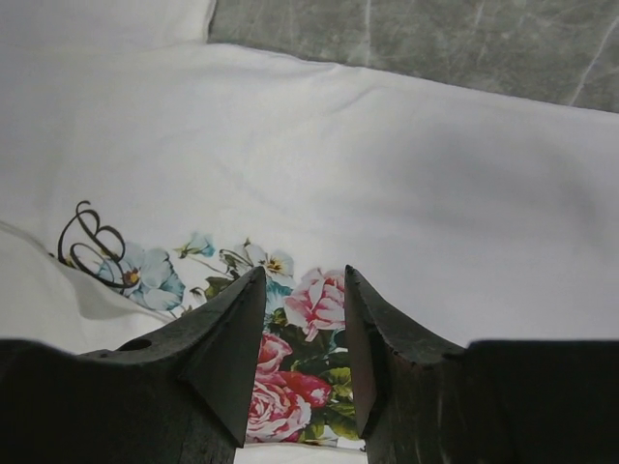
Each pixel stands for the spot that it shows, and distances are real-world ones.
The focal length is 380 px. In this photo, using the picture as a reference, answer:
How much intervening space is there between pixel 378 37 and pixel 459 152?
86mm

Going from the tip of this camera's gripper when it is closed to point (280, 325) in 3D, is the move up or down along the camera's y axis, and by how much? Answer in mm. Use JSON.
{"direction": "down", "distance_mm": 50}

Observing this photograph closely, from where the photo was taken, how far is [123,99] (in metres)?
0.236

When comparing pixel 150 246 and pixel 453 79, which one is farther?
pixel 150 246

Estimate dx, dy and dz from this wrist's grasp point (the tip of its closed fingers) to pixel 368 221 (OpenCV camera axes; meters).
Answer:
(0.039, -0.024, 0.103)

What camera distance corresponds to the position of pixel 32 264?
26.6cm

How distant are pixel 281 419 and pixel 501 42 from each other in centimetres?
30.1

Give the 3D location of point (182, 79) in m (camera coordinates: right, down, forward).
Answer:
(-0.083, -0.092, 0.232)

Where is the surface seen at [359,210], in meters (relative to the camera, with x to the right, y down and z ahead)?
(0.028, -0.013, 0.251)

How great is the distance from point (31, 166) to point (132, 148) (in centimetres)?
7.1

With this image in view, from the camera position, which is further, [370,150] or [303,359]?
[303,359]

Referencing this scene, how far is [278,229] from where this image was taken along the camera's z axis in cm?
25.5

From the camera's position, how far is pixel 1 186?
25.2 centimetres

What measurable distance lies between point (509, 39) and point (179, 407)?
0.253m

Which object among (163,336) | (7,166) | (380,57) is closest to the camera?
(163,336)

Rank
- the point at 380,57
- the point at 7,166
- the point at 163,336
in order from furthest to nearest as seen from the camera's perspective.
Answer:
the point at 7,166, the point at 380,57, the point at 163,336

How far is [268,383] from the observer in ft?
0.938

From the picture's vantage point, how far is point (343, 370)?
0.282 meters

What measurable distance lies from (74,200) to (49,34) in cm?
10.2

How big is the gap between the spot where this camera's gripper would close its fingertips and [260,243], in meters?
0.114

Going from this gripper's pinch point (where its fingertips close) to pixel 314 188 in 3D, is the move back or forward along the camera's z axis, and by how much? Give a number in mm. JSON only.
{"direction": "forward", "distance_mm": 98}

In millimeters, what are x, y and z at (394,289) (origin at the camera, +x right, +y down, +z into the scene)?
(53, 41, 265)

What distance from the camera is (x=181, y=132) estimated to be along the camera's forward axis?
0.240m

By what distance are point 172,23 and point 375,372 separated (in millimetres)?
235

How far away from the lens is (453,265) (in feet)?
0.851

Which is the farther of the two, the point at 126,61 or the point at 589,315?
the point at 589,315

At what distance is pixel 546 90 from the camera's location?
228 millimetres
